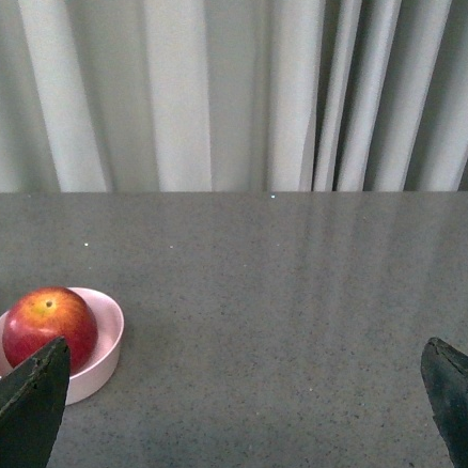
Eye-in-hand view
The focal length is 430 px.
How far is the apple near [52, 312] from my fingertips (cm)? Round it.
The fingertips are 29 centimetres from the apple near [52, 312].
